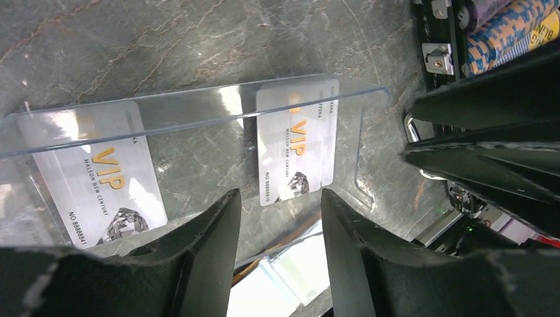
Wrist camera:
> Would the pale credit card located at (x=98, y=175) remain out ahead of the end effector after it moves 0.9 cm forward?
Yes
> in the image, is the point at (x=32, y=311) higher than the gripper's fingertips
No
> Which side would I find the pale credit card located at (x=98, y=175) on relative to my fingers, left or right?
Left
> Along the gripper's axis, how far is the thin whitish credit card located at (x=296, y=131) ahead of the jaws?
Around 6.6 cm
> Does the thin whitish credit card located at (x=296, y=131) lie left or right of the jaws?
Right
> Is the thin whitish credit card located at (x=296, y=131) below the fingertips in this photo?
No
